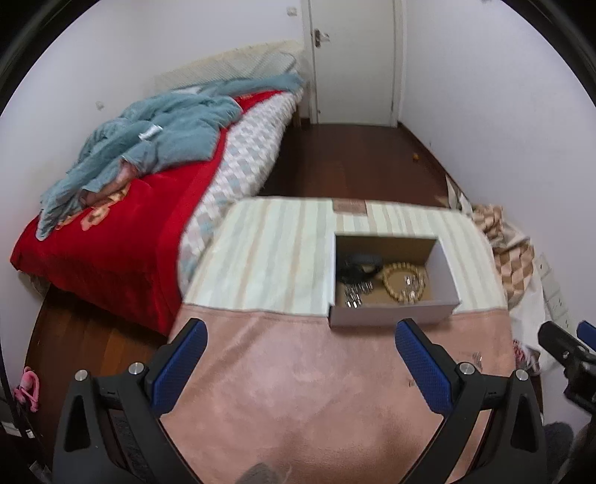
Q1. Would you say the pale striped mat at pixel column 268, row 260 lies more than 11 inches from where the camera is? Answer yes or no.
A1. Yes.

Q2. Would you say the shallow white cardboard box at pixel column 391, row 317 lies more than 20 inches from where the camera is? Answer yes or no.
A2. No.

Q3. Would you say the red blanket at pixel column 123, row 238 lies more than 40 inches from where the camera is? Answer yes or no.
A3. No.

